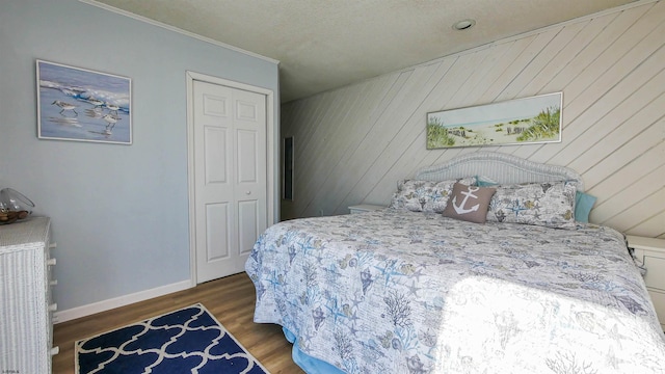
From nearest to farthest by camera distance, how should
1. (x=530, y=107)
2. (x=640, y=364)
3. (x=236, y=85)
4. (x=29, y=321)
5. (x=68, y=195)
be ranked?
1. (x=640, y=364)
2. (x=29, y=321)
3. (x=68, y=195)
4. (x=530, y=107)
5. (x=236, y=85)

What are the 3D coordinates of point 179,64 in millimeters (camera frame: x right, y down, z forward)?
(-1433, -1141, 2672)

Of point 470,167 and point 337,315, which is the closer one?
point 337,315

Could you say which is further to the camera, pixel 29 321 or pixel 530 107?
pixel 530 107

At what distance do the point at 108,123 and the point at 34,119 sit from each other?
1.35 ft

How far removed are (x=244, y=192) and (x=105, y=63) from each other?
5.39 feet

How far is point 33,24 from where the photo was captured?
2.01 m

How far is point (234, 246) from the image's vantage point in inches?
126

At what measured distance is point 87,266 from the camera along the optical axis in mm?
2250

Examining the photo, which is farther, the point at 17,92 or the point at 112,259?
the point at 112,259

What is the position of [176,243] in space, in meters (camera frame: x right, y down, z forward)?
(-1.48, 0.54, 2.71)

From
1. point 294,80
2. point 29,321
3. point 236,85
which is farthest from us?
point 294,80

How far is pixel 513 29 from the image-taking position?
2555 mm

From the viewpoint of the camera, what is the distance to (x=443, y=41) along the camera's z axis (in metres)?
2.79

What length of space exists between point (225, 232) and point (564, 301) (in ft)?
9.64

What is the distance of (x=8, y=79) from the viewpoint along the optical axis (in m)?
1.93

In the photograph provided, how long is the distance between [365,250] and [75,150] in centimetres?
233

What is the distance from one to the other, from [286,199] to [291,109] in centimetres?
171

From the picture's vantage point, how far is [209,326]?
207cm

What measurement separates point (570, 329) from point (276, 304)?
5.13 feet

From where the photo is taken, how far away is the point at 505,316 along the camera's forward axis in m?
0.94

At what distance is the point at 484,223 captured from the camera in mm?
2270

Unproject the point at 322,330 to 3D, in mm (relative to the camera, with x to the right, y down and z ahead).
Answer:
(-53, 768, 1524)
